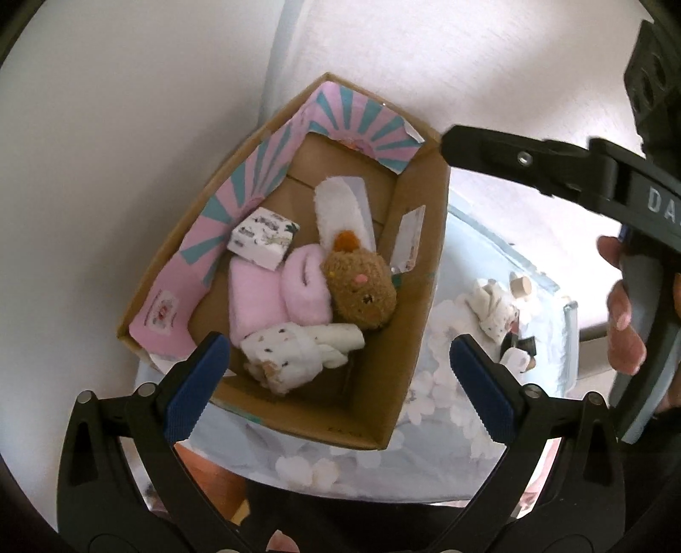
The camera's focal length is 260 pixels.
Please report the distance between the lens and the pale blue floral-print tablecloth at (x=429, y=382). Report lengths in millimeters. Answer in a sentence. Measured from the camera, the pale blue floral-print tablecloth at (x=429, y=382) is 271 mm away.
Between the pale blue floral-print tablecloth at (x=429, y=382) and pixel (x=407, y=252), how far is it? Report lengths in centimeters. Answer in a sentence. The vector from pixel (x=407, y=252) to the pale blue floral-print tablecloth at (x=429, y=382) has a length of 15.7 cm.
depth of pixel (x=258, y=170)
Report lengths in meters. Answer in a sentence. Seen from the camera, pixel (x=258, y=170) lies at a depth of 0.218 m.
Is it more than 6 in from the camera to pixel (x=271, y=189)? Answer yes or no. Yes
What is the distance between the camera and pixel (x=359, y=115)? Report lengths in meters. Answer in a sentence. Pixel (x=359, y=115) has a depth from the camera of 0.287 m.
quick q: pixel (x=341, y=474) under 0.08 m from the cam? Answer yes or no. No
